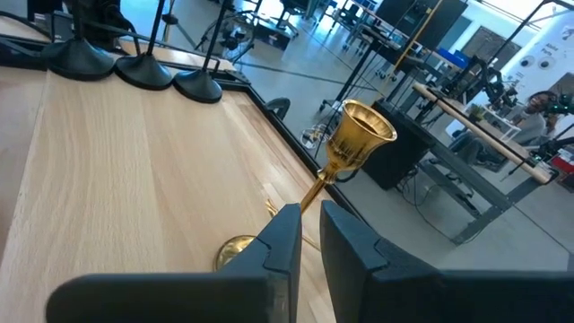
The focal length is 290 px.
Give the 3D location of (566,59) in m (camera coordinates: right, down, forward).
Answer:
(3.945, -1.454, 4.039)

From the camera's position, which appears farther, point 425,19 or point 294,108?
point 294,108

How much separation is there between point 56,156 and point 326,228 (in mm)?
244

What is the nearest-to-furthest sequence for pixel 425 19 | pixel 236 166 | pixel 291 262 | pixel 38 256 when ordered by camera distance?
pixel 291 262 < pixel 38 256 < pixel 236 166 < pixel 425 19

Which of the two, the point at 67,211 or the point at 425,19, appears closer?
the point at 67,211

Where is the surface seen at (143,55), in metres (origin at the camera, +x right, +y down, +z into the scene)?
(-0.187, -0.143, 0.381)

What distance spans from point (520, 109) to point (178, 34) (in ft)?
10.655

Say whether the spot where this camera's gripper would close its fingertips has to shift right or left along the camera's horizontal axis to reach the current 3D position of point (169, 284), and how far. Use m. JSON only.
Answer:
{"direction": "left", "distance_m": 0.024}

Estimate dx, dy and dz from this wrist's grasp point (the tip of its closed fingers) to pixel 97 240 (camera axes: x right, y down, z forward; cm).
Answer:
(-14.0, 3.5, 9.0)

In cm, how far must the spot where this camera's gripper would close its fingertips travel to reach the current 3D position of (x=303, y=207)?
8.3

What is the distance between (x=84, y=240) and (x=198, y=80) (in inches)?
10.59

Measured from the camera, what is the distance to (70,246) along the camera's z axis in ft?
0.621

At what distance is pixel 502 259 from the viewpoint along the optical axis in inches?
107.07

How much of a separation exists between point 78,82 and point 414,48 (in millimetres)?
2891

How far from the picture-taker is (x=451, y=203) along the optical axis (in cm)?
313.1

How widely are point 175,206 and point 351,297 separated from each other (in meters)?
0.209

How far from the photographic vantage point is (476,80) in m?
2.717

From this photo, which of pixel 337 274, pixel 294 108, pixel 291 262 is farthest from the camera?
pixel 294 108

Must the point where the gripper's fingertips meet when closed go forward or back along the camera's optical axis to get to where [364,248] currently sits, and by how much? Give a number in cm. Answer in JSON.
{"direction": "back", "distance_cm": 4.1}

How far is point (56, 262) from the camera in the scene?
0.179 m

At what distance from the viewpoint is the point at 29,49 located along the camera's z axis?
512 millimetres

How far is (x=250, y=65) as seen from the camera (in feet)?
11.437

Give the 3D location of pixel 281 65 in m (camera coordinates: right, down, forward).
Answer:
(-0.046, -1.353, 3.986)

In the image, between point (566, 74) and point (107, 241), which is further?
point (566, 74)

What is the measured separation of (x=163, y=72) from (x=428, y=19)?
2.567m

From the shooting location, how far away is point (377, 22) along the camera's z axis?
2.999m

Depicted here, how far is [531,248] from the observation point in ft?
10.345
